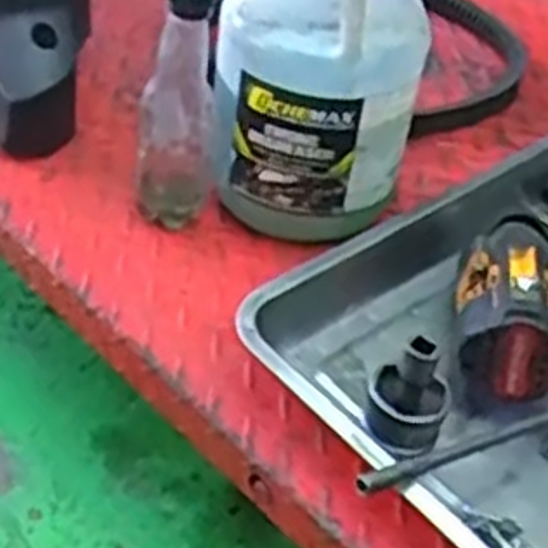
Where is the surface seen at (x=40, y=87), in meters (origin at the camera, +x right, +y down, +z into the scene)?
(-0.187, -0.149, 0.891)

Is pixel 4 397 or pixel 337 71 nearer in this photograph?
pixel 337 71

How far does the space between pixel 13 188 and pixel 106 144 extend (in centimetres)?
8.8

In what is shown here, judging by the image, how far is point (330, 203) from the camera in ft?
2.723

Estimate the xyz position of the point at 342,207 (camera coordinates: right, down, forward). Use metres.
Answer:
(0.051, -0.050, 0.835)

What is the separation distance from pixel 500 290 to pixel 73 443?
0.371m

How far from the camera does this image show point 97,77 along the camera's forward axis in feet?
3.287

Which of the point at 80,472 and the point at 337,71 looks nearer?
the point at 337,71

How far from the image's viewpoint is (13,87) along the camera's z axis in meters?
0.888

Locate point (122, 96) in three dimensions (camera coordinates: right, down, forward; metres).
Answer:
(-0.132, -0.154, 0.966)

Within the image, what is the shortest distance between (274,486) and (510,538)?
0.148 metres

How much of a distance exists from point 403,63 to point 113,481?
1.275ft

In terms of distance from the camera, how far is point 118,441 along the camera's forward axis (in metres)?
0.909

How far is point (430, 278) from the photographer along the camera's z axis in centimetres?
83.7

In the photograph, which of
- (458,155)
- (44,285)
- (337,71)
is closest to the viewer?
(337,71)

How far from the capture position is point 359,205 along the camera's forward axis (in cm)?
83.9

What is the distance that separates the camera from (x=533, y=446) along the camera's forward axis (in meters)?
0.748

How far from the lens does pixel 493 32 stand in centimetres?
109.3

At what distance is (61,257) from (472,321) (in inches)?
12.24

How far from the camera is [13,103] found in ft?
2.916

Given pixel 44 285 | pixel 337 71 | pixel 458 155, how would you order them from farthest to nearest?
pixel 458 155 → pixel 44 285 → pixel 337 71

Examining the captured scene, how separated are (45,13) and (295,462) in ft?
1.402
